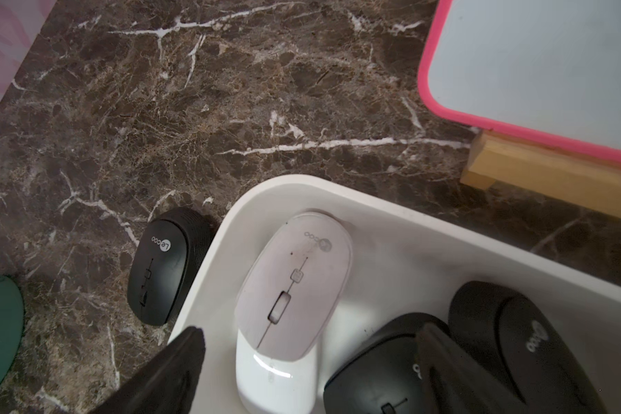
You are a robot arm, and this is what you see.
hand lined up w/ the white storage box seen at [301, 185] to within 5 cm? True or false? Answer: true
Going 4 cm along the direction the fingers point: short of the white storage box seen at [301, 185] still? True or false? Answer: true
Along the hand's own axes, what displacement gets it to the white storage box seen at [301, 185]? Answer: 0.4 cm to the left, 3.5 cm up and 7.2 cm forward
